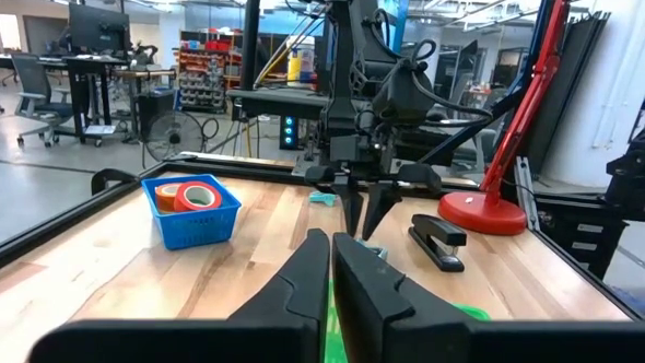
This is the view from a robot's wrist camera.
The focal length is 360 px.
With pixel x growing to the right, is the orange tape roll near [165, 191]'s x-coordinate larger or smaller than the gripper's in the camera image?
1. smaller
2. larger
1.
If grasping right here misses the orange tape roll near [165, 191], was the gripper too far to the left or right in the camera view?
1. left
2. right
2.
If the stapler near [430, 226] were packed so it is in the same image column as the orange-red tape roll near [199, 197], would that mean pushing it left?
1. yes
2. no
1.
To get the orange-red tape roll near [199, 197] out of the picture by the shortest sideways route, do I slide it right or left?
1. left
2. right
1.
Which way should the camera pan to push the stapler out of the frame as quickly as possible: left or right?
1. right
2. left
2.
